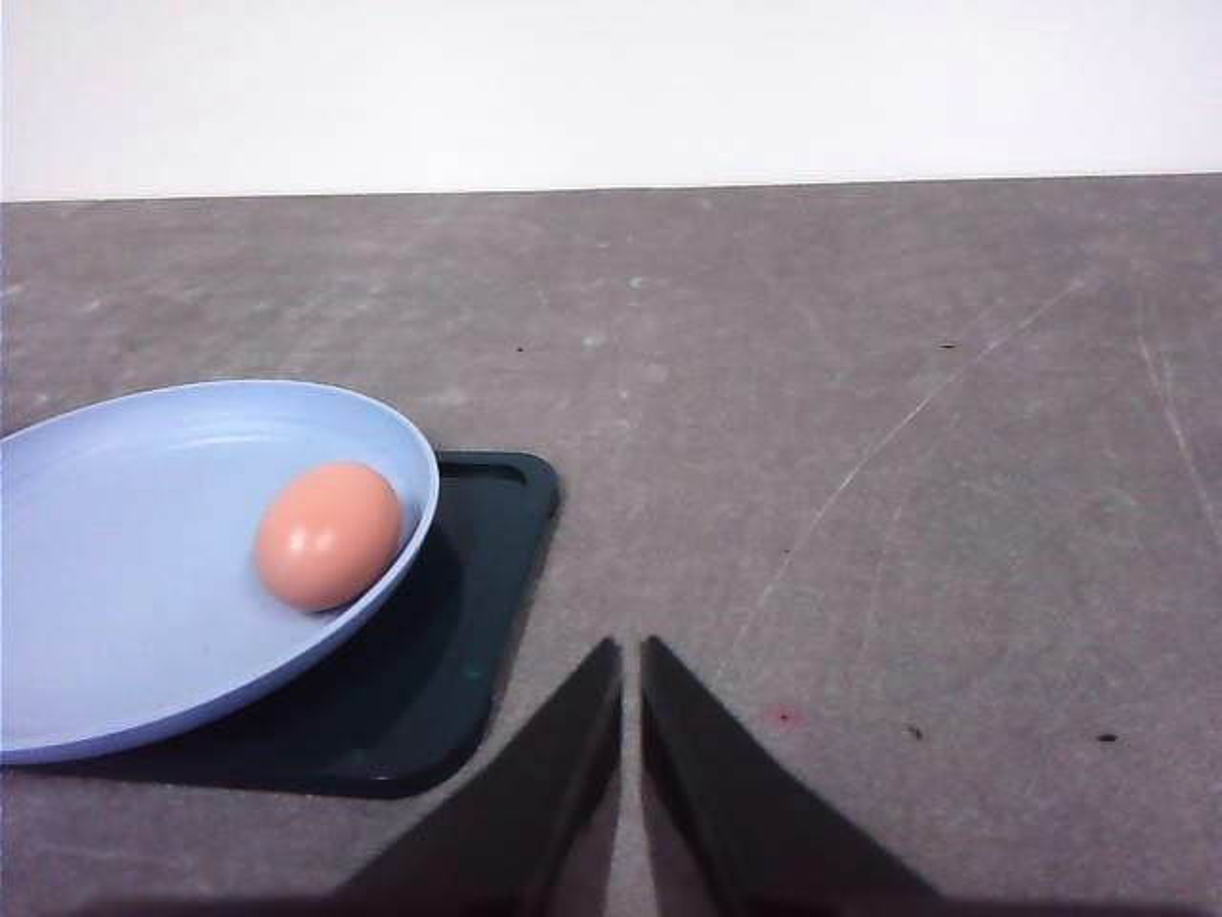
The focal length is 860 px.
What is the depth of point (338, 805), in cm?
24.2
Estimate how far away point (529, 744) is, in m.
0.090
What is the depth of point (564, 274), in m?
0.561
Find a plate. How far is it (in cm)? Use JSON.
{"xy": [142, 621], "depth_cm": 30.0}
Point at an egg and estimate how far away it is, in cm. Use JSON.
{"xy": [329, 530], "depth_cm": 27.9}
